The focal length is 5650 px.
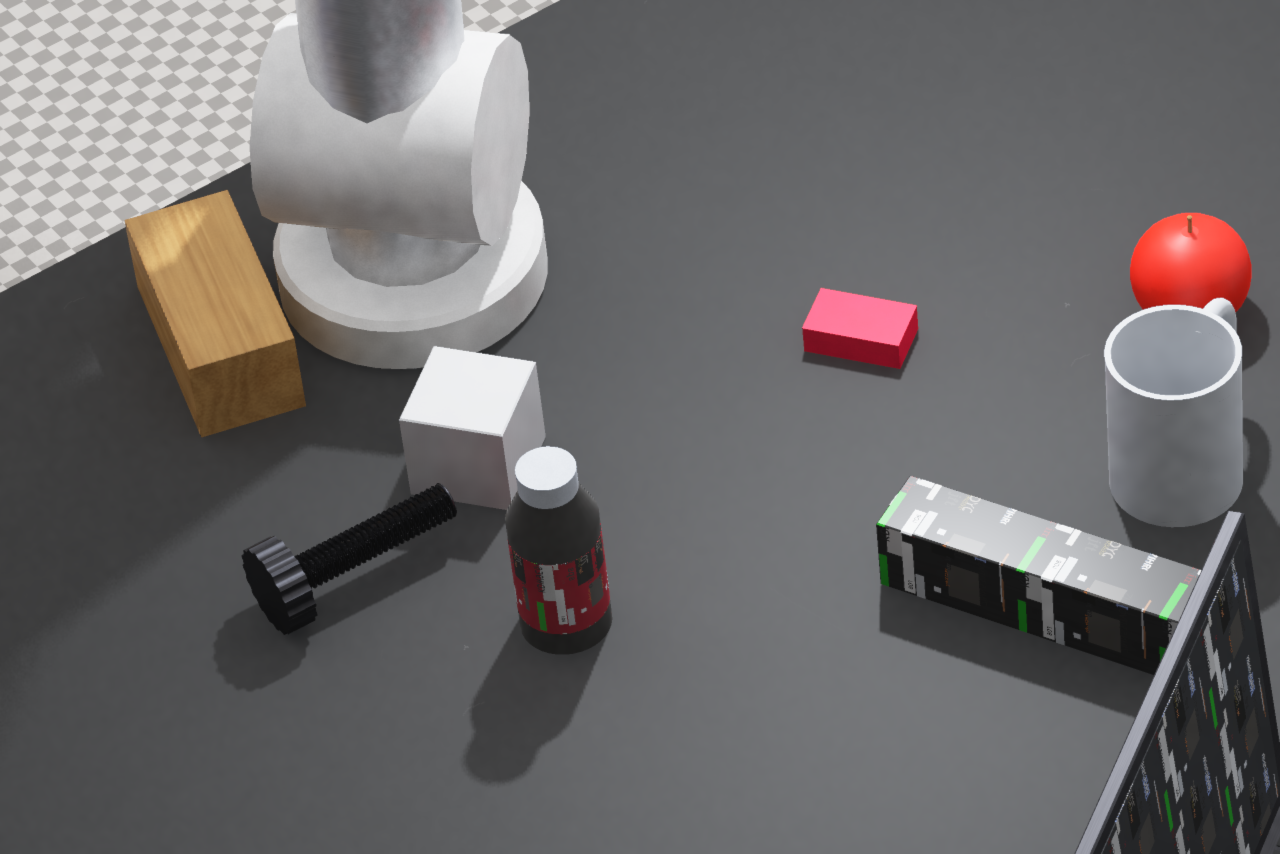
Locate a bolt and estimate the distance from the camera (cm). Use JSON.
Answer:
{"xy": [319, 564], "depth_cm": 283.6}

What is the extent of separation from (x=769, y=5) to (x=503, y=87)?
0.280m

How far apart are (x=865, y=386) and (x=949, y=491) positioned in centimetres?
13.8

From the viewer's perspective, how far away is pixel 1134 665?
2777 millimetres

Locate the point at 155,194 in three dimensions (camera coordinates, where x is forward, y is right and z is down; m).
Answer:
(4.273, -0.366, -0.176)

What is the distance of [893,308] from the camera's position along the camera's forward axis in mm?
2952

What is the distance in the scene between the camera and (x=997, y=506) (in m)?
2.804

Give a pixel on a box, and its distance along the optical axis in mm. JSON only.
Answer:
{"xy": [1032, 574], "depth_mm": 2770}

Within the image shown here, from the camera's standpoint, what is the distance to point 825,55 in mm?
3126

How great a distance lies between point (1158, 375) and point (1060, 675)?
17.7 centimetres

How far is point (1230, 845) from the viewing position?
262.5cm

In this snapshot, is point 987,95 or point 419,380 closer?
point 419,380

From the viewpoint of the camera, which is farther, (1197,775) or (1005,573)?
(1005,573)

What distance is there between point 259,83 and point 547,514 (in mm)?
306

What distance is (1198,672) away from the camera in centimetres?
254.4

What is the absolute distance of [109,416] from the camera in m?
2.968

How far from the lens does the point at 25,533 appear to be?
2.911 metres

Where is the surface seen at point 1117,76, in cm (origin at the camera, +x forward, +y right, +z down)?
(309.3, 26.1, -19.2)

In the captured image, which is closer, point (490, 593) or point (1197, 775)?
point (1197, 775)
